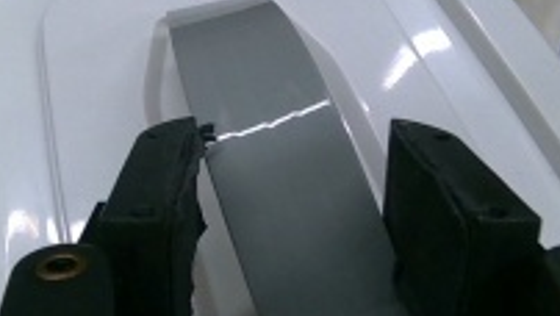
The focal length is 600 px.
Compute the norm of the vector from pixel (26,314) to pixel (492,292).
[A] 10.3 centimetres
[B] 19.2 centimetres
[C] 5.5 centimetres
C
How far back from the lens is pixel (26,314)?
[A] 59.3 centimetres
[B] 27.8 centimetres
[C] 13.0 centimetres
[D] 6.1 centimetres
D
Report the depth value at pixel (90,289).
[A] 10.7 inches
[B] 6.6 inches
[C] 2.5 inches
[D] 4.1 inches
C
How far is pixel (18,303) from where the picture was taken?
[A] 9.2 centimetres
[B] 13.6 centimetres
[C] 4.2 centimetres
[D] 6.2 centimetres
D
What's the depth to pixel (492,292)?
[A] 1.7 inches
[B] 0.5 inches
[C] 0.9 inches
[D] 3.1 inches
D
